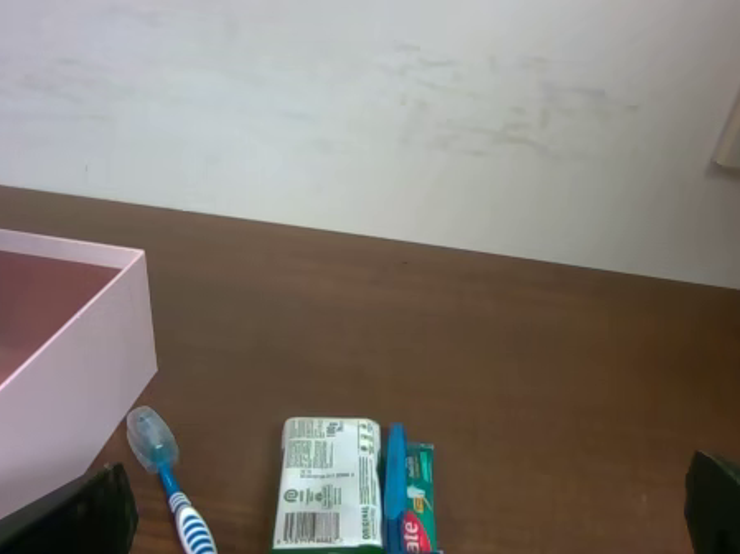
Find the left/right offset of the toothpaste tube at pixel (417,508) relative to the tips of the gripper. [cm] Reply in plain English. About 1.4 cm to the right, I think.
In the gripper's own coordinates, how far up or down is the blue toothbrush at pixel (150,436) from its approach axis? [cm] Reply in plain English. It's 11.9 cm down.
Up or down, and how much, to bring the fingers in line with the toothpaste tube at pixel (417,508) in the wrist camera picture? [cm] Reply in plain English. Shift 14.1 cm down to line up.
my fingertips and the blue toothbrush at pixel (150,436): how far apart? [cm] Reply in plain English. 23.8 cm away.
